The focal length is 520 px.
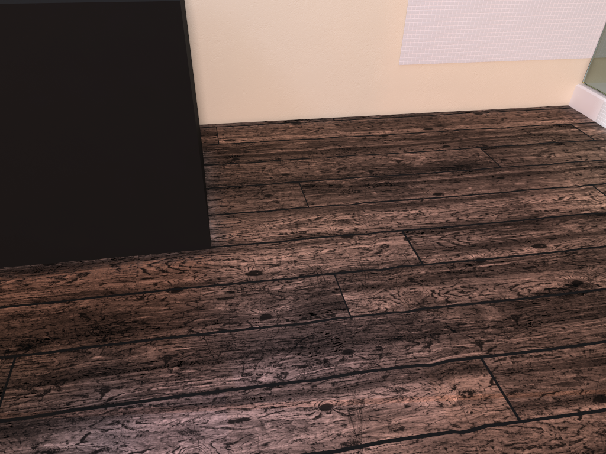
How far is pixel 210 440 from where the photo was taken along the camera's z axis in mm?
1205

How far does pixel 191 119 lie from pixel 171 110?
6 centimetres

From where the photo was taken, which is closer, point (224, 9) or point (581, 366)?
point (581, 366)

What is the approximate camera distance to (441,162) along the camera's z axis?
234 cm

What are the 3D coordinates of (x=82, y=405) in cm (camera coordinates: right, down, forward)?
(-53, 38, 127)

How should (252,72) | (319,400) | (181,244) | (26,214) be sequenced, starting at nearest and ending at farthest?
1. (319,400)
2. (26,214)
3. (181,244)
4. (252,72)

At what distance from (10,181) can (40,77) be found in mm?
335

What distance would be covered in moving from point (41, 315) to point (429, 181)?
1.54 meters

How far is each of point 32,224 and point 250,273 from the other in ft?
2.21

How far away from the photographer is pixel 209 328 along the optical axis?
148cm

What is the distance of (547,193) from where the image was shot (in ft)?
7.01

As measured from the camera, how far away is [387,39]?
2.55 meters

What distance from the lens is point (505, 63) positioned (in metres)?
2.73

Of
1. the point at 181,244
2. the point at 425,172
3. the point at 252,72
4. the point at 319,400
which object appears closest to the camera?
the point at 319,400

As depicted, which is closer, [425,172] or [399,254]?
[399,254]

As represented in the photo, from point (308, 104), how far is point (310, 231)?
1.05 meters

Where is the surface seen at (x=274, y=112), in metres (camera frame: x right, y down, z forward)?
(-0.14, -0.69, 2.68)

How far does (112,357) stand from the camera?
1.39 metres

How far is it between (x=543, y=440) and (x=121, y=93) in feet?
4.45

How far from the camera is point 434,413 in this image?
50.1 inches

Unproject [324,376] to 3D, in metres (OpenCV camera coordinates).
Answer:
(0.05, 0.33, 1.35)

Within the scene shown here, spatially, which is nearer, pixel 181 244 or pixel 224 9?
pixel 181 244

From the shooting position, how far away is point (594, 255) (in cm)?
179
